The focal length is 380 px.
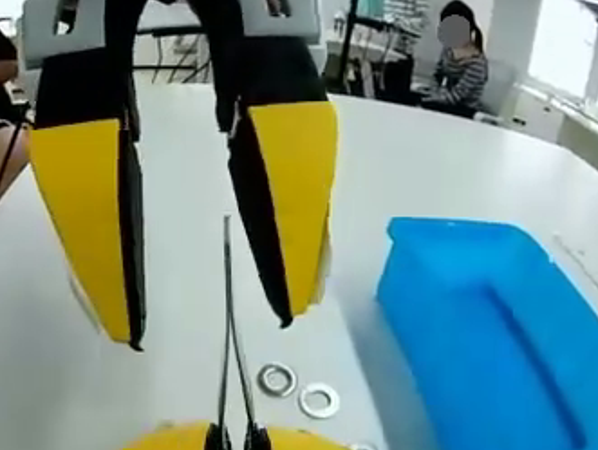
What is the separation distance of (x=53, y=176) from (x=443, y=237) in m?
0.217

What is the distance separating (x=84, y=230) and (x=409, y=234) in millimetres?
186

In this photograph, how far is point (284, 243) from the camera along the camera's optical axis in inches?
3.13

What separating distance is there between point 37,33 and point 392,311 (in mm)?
210

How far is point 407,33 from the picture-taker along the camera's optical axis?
65.34 inches

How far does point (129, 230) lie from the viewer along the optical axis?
0.073 m

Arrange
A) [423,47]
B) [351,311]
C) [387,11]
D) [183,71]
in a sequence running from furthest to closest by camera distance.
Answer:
[183,71] → [423,47] → [387,11] → [351,311]

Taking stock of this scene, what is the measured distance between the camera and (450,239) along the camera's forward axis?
0.763ft

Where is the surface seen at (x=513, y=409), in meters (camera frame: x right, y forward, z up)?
(0.126, 0.173, -0.099)

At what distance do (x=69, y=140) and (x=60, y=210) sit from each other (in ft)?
0.050

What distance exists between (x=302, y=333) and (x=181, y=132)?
1.012ft

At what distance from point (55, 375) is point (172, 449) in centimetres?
10.9

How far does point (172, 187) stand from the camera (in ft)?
1.018

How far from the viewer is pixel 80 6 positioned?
7.4 centimetres

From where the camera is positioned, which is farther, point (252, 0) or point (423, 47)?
point (423, 47)

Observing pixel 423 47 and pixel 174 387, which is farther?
pixel 423 47

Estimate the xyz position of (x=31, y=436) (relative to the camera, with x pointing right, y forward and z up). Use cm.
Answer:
(-11.2, 11.4, -9.0)

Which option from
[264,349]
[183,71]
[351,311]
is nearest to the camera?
[264,349]

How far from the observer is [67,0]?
0.252ft

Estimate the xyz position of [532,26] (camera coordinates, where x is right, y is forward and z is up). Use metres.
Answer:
(2.717, 3.294, 2.252)

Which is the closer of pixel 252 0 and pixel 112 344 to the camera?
pixel 252 0

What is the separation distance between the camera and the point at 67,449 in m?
0.116

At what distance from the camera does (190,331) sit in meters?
0.187
